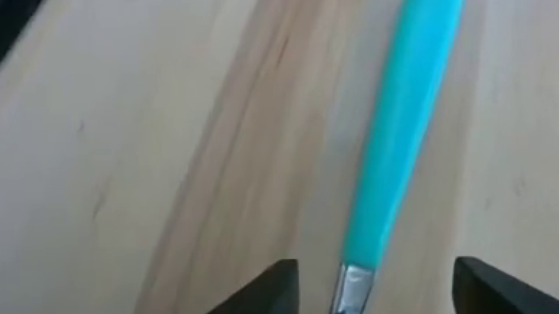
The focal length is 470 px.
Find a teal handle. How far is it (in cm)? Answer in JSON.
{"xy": [432, 6], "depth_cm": 14.9}
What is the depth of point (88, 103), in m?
0.14
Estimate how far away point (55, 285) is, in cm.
11.6
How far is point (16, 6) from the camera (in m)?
0.14
